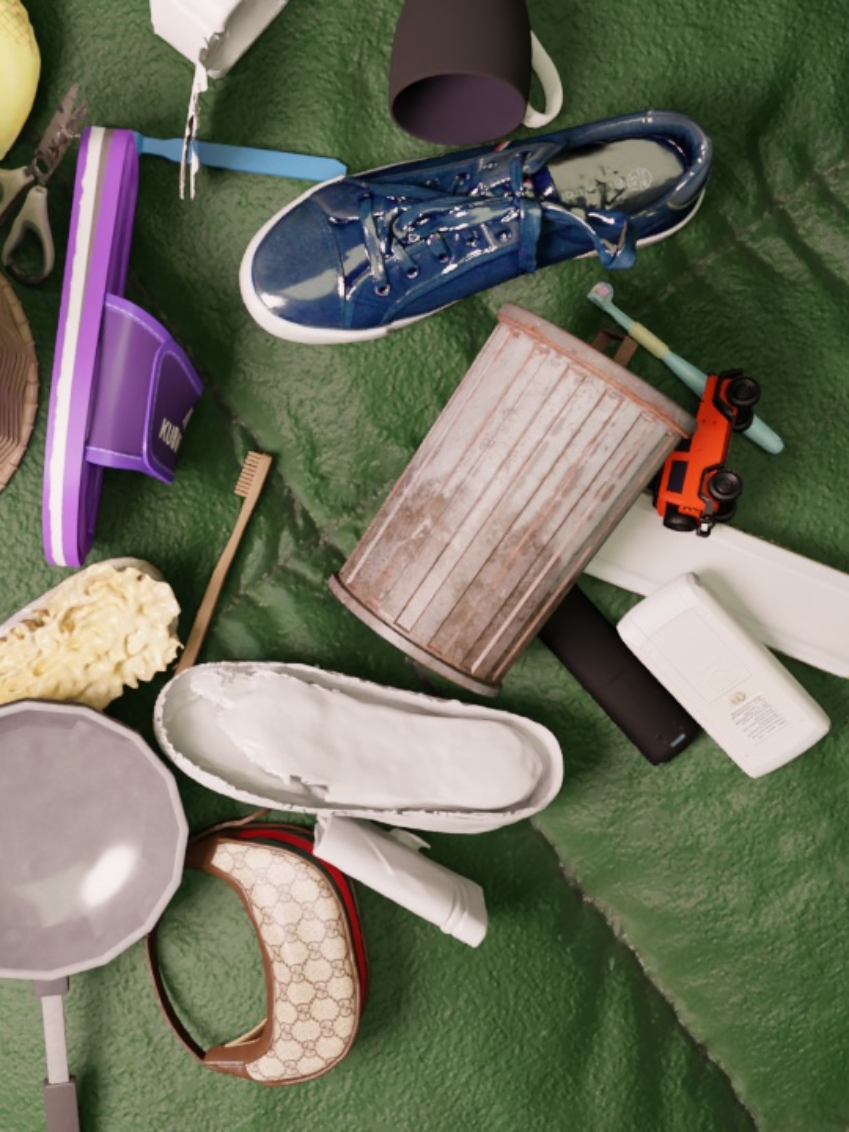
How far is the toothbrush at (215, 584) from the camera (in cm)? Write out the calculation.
Edge pixels: (261, 452), (178, 671)
Actual size across the view ≈ 15.0 cm
Apparent size = √((261 - 178)² + (671 - 452)²) = 234 px
Focal length ≈ 1440 px
Distance from the camera = focal length × actual size / apparent size = 1440 × 15.0 / 234 = 92.3 cm
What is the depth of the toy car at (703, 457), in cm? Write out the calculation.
Edge pixels: (732, 369), (699, 536)
Actual size across the view ≈ 10.2 cm
Apparent size = √((732 - 699)² + (536 - 369)²) = 170 px
Distance from the camera = focal length × actual size / apparent size = 1440 × 10.2 / 170 = 86.4 cm
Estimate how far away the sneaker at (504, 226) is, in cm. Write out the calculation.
Edge pixels: (238, 286), (713, 154)
Actual size across the view ≈ 29.2 cm
Apparent size = √((713 - 238)² + (286 - 154)²) = 493 px
Distance from the camera = focal length × actual size / apparent size = 1440 × 29.2 / 493 = 85.3 cm
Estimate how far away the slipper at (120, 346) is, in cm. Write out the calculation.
Edge pixels: (128, 130), (81, 565)
Actual size across the view ≈ 26.7 cm
Apparent size = √((128 - 81)² + (565 - 130)²) = 438 px
Distance from the camera = focal length × actual size / apparent size = 1440 × 26.7 / 438 = 87.8 cm
